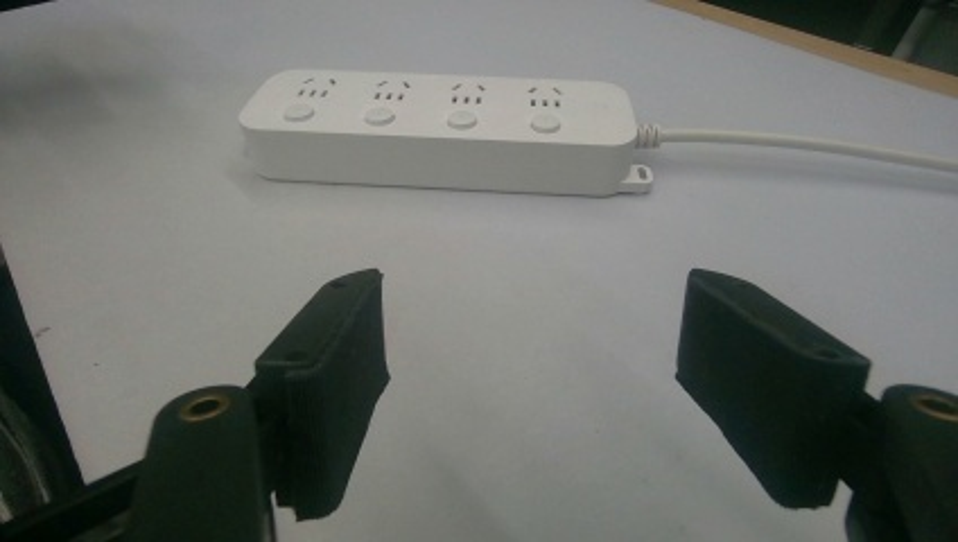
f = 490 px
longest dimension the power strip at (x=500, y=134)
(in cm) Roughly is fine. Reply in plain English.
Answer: The true length of the power strip at (x=500, y=134), not its pixel size, is 20 cm.
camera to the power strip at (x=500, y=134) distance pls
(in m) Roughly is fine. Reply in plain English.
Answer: The power strip at (x=500, y=134) is at a depth of 0.24 m.
